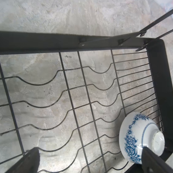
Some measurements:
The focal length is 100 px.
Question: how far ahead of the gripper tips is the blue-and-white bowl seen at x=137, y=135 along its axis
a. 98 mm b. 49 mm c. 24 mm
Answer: a.

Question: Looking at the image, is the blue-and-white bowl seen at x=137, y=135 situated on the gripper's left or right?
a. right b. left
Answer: a.

